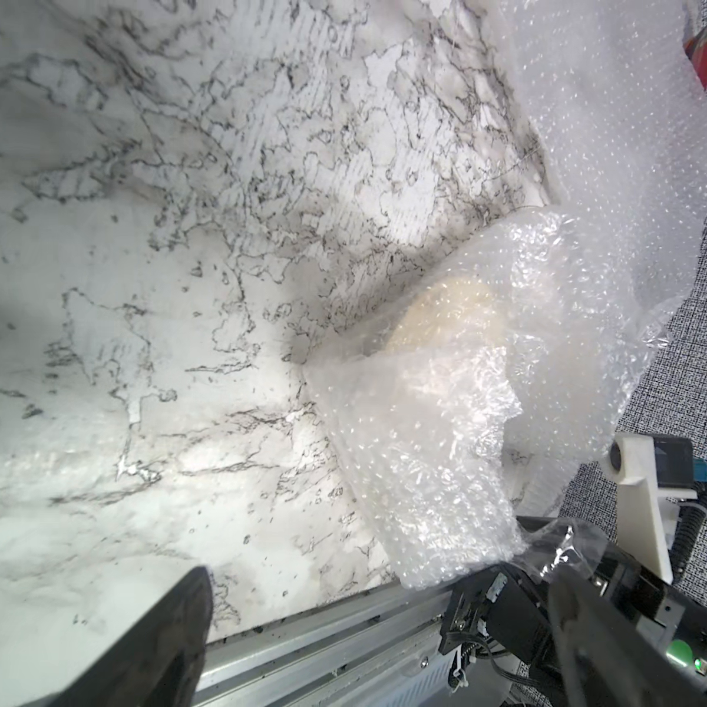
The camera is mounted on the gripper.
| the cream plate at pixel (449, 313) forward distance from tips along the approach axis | 13 centimeters. |
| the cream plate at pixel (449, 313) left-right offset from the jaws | 4 centimeters to the right. |
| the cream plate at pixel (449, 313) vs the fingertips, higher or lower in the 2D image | Higher. |
